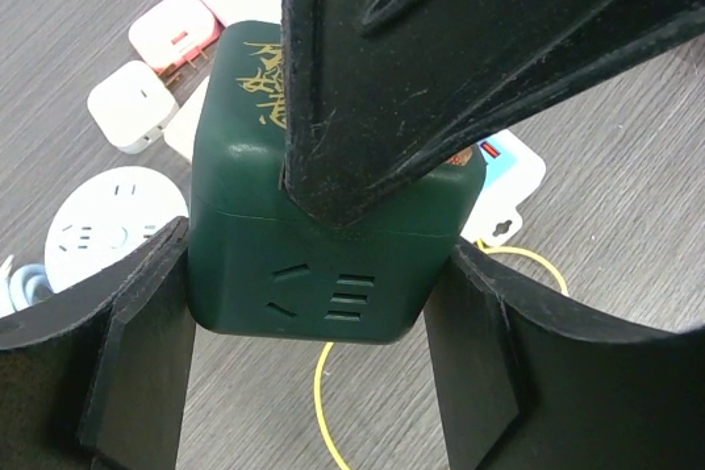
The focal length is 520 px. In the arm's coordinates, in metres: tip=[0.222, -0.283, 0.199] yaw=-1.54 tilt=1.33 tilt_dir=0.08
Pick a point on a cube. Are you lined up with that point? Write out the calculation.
Cube: at (322, 232)
Where the gripper would land if it went straight down: (311, 232)
Gap right in the picture: about 0.013 m
Gap up in the picture: about -0.016 m
Picture right, in the arm's axes = (cos(yaw), sin(yaw)) = (cos(-1.54), sin(-1.54)) = (0.031, -1.000)
Picture up, in the arm's axes = (-sin(yaw), cos(yaw)) = (1.000, 0.031)
Move = gap right * picture right + gap up * picture up = 0.013 * (0.031, -1.000) + (-0.016) * (1.000, 0.031) = (-0.016, -0.013) m
New position = tip + move = (0.222, -0.283) + (-0.016, -0.013) = (0.206, -0.296) m
Distance to move = sqrt((-0.016)^2 + (-0.013)^2) = 0.021 m
Lined up (within 0.02 m)? 0.021 >= 0.02, so no
